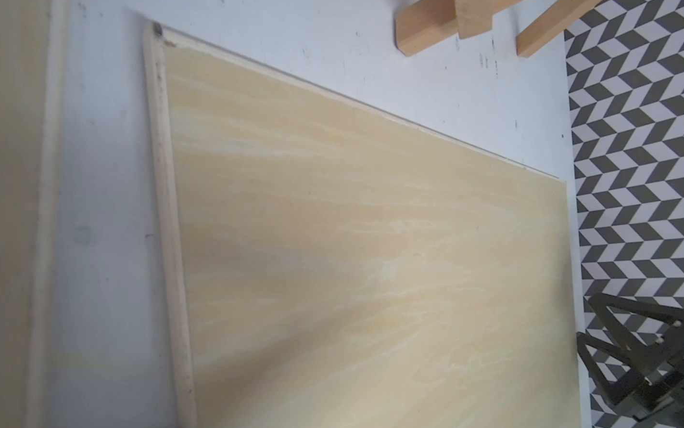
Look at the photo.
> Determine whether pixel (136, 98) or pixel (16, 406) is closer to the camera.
pixel (16, 406)
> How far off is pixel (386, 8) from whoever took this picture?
approx. 198 mm
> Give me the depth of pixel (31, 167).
approx. 73 mm
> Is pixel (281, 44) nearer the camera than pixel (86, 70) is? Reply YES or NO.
NO
